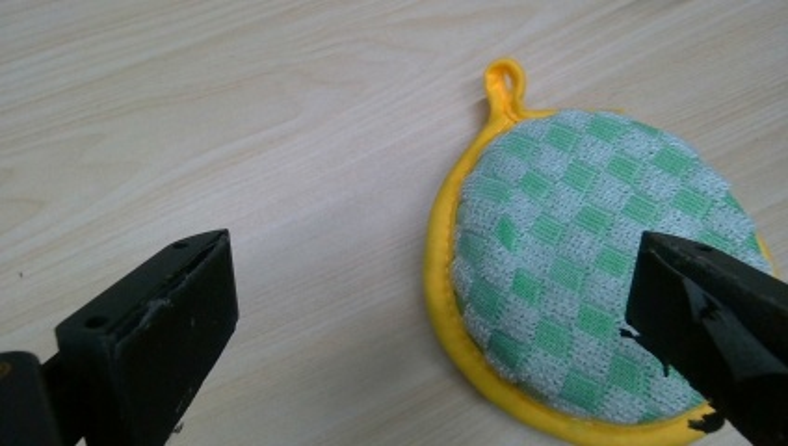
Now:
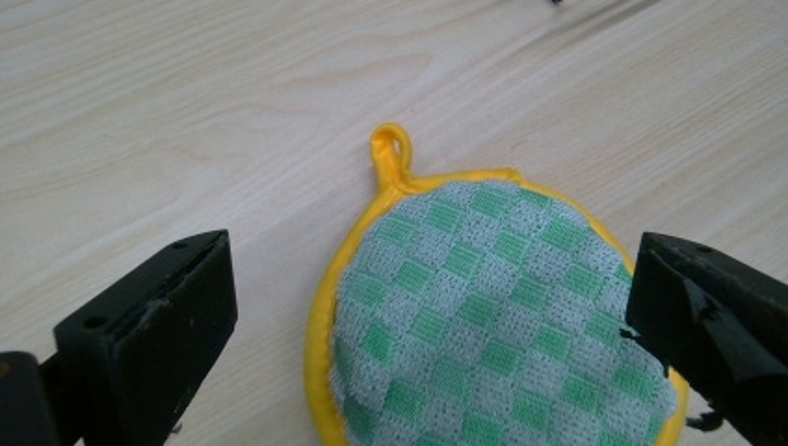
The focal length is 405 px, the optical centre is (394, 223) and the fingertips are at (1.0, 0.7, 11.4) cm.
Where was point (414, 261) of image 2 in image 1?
[535, 172]
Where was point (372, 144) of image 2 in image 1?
[486, 77]
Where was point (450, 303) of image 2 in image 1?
[567, 211]
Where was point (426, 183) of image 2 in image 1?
[536, 114]
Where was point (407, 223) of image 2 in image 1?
[528, 141]
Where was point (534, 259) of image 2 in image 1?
[645, 180]
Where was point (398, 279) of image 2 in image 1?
[520, 186]
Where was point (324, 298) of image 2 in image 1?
[445, 204]
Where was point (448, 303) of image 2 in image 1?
[566, 211]
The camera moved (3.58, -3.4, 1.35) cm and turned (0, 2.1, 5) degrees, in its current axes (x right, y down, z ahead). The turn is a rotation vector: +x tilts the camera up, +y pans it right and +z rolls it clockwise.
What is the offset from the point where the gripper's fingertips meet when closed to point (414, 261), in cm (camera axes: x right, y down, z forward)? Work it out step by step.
Match in image 1: (535, 172)
Lens distortion: small
With the camera's turn undone = (535, 172) rotated by (0, -2.1, -5) degrees = (514, 161)
Shift in x = 514 - 414 = 100 px
Pixels from centre = 514 - 394 = 120 px
Depth = (focal length · move right - pixels from centre · move ahead) / shift = (405 · 3.58 - 120 · 1.35) / 100 = (1449.9 - 162) / 100 = 1287.9 / 100 = 12.9 cm
Right of the camera = (x - centre x) · depth / focal length = (414 - 394) · 12.9 / 405 = 0.6 cm
Down from the camera = (y - centre y) · depth / focal length = (261 - 223) · 12.9 / 405 = 1.2 cm
From the fingertips = (right, down, depth) - fingertips = (0.6, 1.2, 12.9) - (1.0, 0.7, 11.4) = (-0.4, 0.5, 1.5) cm
Between the fingers? maybe
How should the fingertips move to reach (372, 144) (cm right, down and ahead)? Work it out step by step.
Match in image 1: (486, 77)
Lens distortion: small
With the camera's turn undone = (486, 77) rotated by (0, -2.1, -5) degrees = (458, 71)
Shift in x = 458 - 372 = 86 px
Pixels from centre = 458 - 394 = 64 px
Depth = (focal length · move right - pixels from centre · move ahead) / shift = (405 · 3.58 - 64 · 1.35) / 86 = (1449.9 - 86.4) / 86 = 1363.5 / 86 = 15.9 cm
Right of the camera = (x - centre x) · depth / focal length = (372 - 394) · 15.9 / 405 = -0.9 cm
Down from the camera = (y - centre y) · depth / focal length = (144 - 223) · 15.9 / 405 = -3.1 cm
From the fingertips = (right, down, depth) - fingertips = (-0.9, -3.1, 15.9) - (1.0, 0.7, 11.4) = (-1.9, -3.8, 4.5) cm
Between the fingers? no
